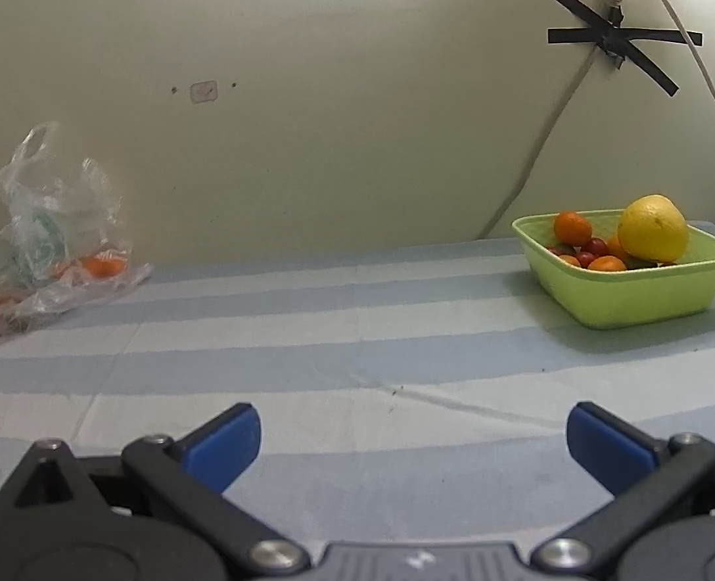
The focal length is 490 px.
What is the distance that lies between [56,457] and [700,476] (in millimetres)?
123

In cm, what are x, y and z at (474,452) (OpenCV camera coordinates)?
(6.2, 8.8, 25.1)

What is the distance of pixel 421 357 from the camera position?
0.346 meters

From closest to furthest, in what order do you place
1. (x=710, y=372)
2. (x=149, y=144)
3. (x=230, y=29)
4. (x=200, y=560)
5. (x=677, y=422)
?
(x=200, y=560) < (x=677, y=422) < (x=710, y=372) < (x=230, y=29) < (x=149, y=144)

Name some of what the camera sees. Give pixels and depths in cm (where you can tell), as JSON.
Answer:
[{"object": "small orange mandarin", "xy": [573, 225], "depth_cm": 43.0}, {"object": "large round yellow citrus fruit", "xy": [653, 229], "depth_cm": 34.7}, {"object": "crumpled clear plastic bag", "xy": [50, 237]}]

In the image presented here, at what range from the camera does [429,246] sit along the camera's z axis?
1.904 feet

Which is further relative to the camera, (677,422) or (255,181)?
(255,181)

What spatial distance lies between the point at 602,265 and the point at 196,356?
0.344 m

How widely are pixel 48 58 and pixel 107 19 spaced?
10.3 centimetres

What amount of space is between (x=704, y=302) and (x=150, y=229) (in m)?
0.626

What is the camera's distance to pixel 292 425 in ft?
0.965

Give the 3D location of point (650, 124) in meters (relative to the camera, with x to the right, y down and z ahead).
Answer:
(0.378, -0.222, 0.536)

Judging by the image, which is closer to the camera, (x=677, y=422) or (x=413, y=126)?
(x=677, y=422)

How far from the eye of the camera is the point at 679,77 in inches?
19.90

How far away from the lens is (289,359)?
36.5cm

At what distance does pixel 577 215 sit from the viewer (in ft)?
1.411

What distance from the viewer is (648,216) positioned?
35.0 cm

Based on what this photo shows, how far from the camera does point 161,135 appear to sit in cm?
55.6
